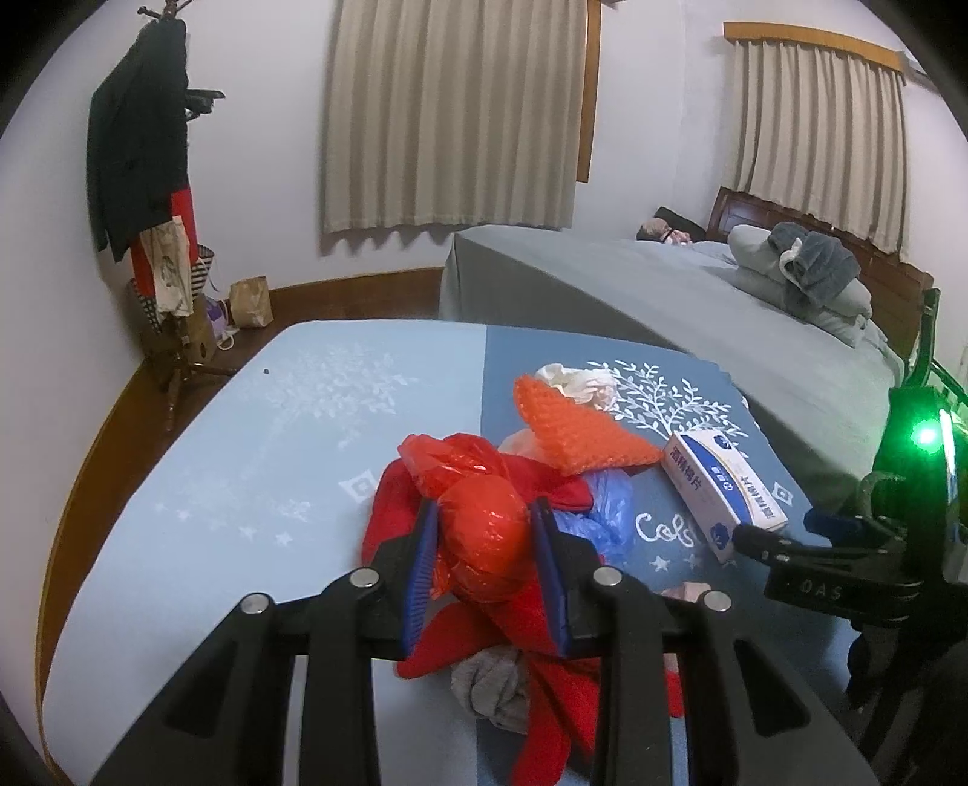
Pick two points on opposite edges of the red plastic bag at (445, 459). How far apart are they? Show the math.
Actual size ~ 3.8 cm
Edges: (409, 471), (492, 445)
Apparent size = sqrt((492 - 409)**2 + (471 - 445)**2) = 87 px
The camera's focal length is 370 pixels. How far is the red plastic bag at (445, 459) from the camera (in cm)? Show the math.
Distance = focal length * actual size / apparent size = 370 * 3.8 / 87 = 16.2 cm
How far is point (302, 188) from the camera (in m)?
1.492
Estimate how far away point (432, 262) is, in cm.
206.3
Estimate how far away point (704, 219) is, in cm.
228.8
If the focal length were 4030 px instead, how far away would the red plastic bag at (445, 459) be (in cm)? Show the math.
Distance = focal length * actual size / apparent size = 4030 * 3.8 / 87 = 176.0 cm
